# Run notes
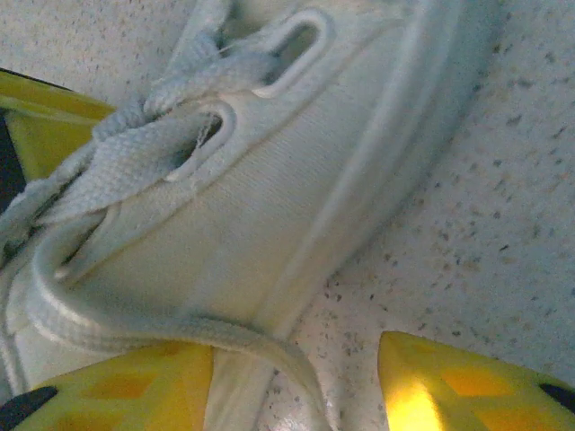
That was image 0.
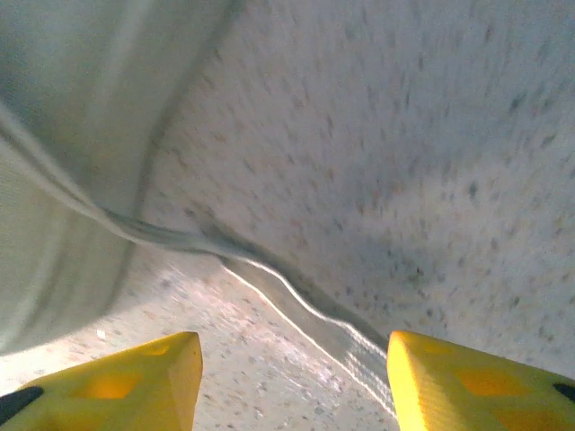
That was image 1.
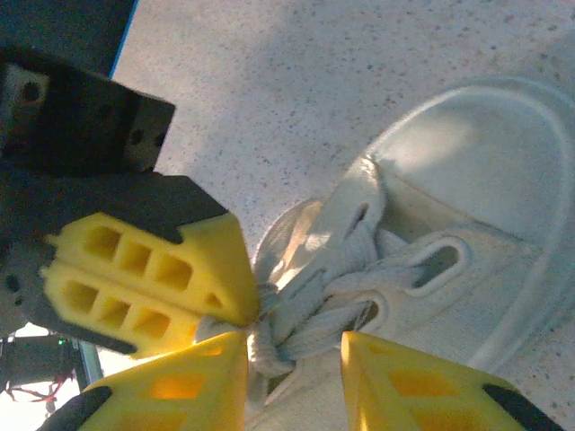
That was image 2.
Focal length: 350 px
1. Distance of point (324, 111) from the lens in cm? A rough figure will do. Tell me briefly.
Roughly 23cm.
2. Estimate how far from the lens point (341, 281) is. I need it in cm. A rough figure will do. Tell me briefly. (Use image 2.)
It's 12cm away.
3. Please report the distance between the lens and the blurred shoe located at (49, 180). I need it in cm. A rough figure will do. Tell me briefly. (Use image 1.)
Its depth is about 11cm.
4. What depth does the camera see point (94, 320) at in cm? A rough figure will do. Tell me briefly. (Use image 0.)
I'd estimate 8cm.
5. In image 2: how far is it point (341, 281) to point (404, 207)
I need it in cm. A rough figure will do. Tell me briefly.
About 3cm apart.
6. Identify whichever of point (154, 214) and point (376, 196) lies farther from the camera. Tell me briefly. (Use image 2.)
Point (376, 196) is further away.
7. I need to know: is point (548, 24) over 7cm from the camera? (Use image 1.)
Yes.
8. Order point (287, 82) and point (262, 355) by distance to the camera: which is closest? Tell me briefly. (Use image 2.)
Point (262, 355), by the look of it.
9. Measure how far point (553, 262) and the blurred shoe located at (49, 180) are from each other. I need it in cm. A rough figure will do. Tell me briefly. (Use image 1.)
Just about 17cm.
